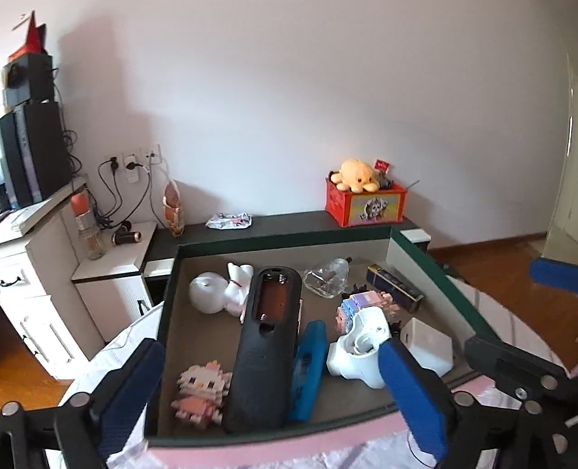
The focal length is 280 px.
### From the camera's point of view, is the white cube charger near (428, 342) or the pixel-block doll near (200, 392) farther away?
(A) the white cube charger (B) the pixel-block doll
A

### From the camera's point of view, is the point at (318, 166) or the point at (184, 128) farther away?
(A) the point at (318, 166) (B) the point at (184, 128)
A

### From the camera's point of view, is the point at (181, 210) or the point at (164, 463) farther away?
(A) the point at (164, 463) (B) the point at (181, 210)
B

### From the camera's point of view, is the point at (398, 148) or the point at (121, 231) farther away?
(A) the point at (121, 231) (B) the point at (398, 148)
B

### Is it more than 50 cm from the camera to the point at (334, 102)?
(A) No (B) Yes
B

